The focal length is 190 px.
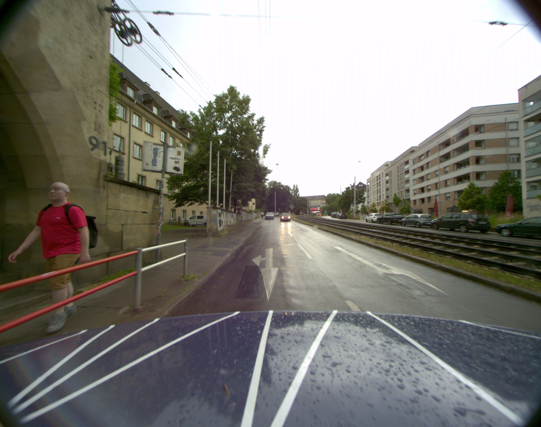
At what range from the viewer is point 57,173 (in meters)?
3.11

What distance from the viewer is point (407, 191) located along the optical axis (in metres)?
58.7

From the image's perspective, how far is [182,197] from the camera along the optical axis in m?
19.5

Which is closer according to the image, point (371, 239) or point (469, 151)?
point (371, 239)

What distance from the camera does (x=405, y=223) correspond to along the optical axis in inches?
889

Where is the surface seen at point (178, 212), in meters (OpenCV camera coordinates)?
(-15.29, -0.47, 31.17)

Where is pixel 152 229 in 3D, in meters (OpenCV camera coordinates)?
(-3.45, 0.39, 5.49)

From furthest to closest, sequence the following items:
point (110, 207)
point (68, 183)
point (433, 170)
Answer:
point (433, 170)
point (110, 207)
point (68, 183)

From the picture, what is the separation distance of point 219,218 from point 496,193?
44.8 meters

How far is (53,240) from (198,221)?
95.0 ft

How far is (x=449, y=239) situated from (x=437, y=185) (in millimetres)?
44456

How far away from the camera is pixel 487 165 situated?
112ft

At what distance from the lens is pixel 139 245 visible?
16.4 feet

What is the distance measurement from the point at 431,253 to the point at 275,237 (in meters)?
8.01

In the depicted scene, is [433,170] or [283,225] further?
[433,170]

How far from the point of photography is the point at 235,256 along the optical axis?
24.8 feet

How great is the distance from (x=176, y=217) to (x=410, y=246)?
102 feet

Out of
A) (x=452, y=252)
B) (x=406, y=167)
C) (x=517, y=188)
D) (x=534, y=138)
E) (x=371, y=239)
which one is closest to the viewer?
(x=452, y=252)

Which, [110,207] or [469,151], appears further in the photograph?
[469,151]

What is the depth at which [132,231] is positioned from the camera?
4736mm

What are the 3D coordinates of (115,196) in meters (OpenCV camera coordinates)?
(-3.49, -0.43, 4.25)

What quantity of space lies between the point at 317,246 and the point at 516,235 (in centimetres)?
1383

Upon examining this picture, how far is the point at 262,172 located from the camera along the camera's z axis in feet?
81.8
